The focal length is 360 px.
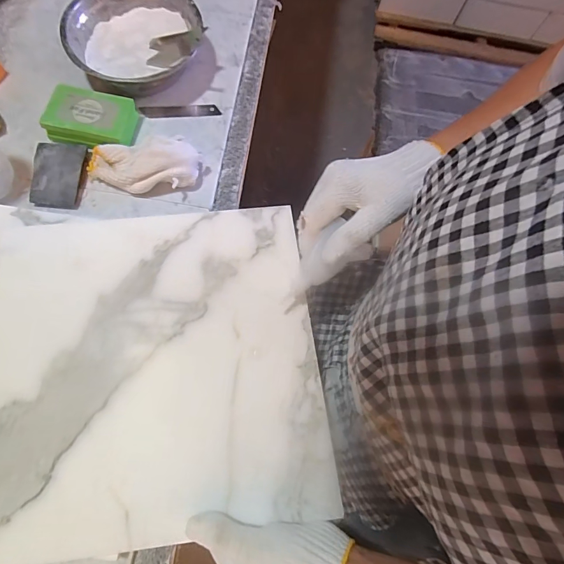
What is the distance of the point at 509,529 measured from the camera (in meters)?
0.153

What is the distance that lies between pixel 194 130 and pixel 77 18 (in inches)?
7.25

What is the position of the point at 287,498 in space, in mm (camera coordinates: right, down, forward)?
(3, 187, 310)

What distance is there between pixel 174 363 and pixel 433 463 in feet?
0.749

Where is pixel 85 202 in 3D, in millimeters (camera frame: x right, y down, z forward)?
(-229, -90, 402)

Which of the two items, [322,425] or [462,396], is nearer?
[462,396]

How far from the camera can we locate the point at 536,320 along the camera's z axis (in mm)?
152

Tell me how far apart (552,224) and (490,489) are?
112mm

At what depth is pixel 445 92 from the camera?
703 millimetres

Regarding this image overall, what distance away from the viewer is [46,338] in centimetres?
31.9

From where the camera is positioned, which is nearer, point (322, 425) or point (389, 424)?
point (389, 424)

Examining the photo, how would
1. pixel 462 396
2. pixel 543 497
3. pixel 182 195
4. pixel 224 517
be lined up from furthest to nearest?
pixel 182 195 → pixel 224 517 → pixel 462 396 → pixel 543 497

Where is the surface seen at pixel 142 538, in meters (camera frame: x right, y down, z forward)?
(-0.115, 0.208, 0.279)

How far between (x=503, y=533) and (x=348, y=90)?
1641 millimetres

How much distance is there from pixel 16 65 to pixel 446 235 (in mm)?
561

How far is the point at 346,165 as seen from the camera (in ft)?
1.126

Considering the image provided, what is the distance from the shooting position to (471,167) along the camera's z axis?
0.717ft

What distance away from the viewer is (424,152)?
0.338 m

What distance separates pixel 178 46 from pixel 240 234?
244mm

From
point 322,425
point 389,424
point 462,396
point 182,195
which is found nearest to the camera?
point 462,396

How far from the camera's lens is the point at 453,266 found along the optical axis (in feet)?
0.643

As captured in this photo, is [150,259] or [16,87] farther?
[16,87]

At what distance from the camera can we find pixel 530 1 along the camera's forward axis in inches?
56.90
